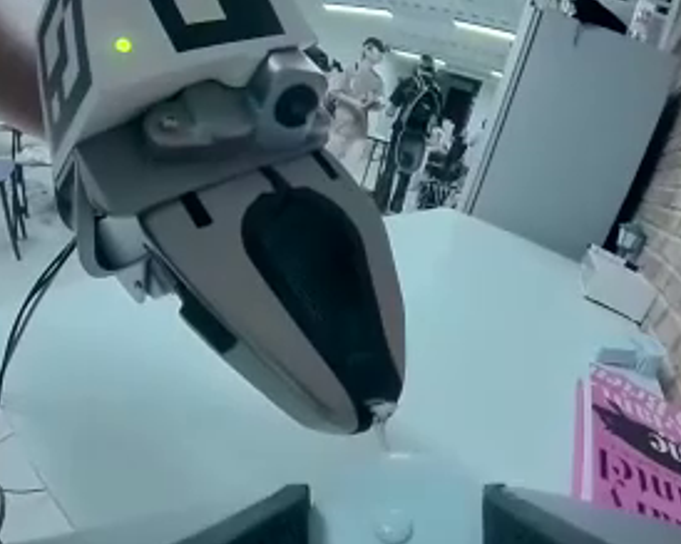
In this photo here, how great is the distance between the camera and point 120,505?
0.557 feet

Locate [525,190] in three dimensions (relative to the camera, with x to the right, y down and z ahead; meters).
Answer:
(0.633, -0.296, 1.193)

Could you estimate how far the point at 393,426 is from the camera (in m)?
0.268

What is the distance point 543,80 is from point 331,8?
4.667 m

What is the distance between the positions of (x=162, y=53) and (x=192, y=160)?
0.036 metres

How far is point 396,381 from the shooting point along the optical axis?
13.7 cm

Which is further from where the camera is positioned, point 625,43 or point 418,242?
point 625,43

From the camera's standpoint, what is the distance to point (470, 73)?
13.261ft

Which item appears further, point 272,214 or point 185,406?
point 185,406

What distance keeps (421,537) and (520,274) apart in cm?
73.2

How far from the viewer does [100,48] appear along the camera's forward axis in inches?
3.40

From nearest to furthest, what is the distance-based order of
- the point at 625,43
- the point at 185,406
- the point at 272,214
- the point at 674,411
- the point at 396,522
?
the point at 396,522, the point at 272,214, the point at 185,406, the point at 674,411, the point at 625,43

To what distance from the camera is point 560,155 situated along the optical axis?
3.628ft

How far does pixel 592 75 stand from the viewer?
99.1cm

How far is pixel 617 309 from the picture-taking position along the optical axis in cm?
65.1

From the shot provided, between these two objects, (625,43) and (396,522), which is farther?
(625,43)

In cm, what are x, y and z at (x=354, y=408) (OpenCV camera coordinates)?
(0.4, 4.7, 12.4)

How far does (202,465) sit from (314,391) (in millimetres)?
138

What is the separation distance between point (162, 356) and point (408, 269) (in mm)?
396

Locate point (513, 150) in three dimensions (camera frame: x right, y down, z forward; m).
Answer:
(0.585, -0.434, 1.189)

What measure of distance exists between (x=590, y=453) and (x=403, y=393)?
0.162 meters

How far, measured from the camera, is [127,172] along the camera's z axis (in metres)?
0.110

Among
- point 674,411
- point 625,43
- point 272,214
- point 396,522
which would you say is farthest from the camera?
point 625,43
